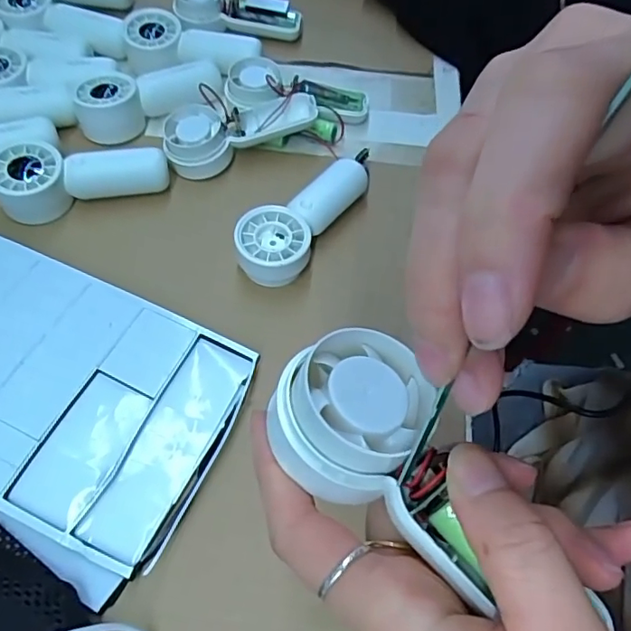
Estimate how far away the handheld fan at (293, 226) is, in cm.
35.9
